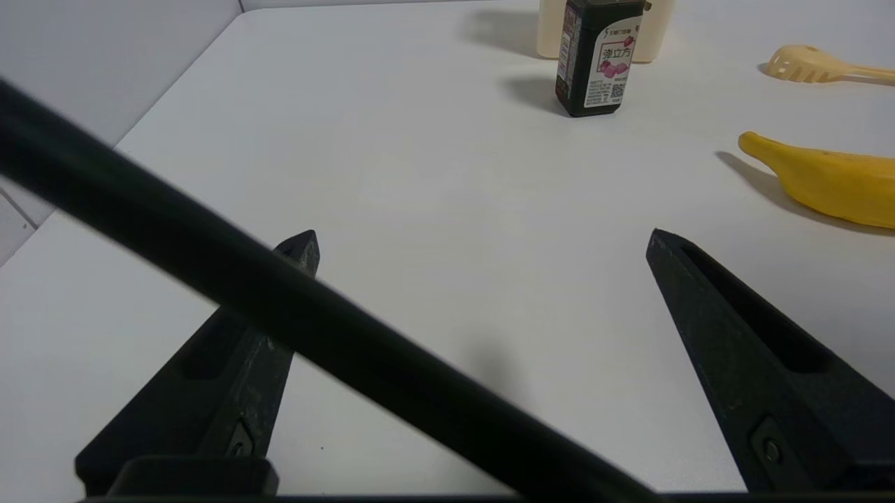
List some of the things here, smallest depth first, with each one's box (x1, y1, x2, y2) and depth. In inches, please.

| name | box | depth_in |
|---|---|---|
| yellow banana | [738, 131, 895, 228] | 9.2 |
| black box | [555, 0, 645, 117] | 11.8 |

